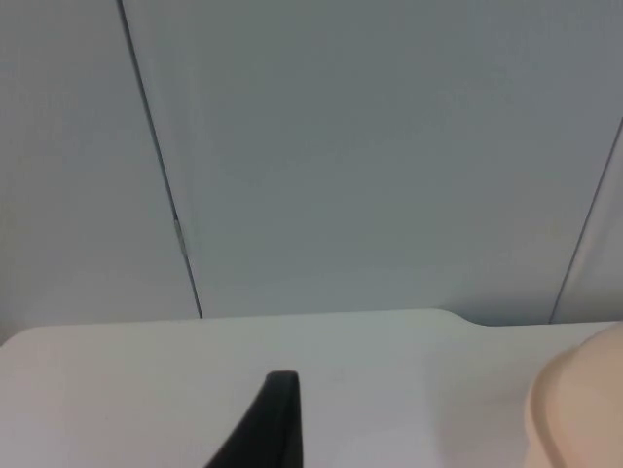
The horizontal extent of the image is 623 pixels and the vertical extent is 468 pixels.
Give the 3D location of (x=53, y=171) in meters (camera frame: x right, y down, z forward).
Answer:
(-0.231, -0.065, 0.531)

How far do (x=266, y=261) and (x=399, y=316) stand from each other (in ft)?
0.54

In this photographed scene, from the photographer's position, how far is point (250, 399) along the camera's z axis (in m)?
0.59

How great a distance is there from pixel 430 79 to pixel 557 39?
0.10 m

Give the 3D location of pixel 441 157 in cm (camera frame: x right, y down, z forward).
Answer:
(11.3, -7.8, 53.6)

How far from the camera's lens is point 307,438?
554 millimetres

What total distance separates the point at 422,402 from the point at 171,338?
0.27 m

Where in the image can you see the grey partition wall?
(370, 146)

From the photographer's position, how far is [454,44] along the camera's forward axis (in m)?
0.47

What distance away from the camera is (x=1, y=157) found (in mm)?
519

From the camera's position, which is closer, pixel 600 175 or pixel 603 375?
pixel 603 375

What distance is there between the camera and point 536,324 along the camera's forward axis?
0.70 metres

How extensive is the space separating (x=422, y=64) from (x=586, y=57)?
0.425 ft

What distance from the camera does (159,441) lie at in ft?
1.82

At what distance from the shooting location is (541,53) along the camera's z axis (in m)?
0.47

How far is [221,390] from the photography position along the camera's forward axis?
595 millimetres

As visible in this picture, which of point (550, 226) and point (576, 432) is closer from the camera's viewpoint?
point (576, 432)

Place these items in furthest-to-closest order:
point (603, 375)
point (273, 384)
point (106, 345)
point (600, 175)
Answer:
point (106, 345) > point (600, 175) > point (603, 375) > point (273, 384)
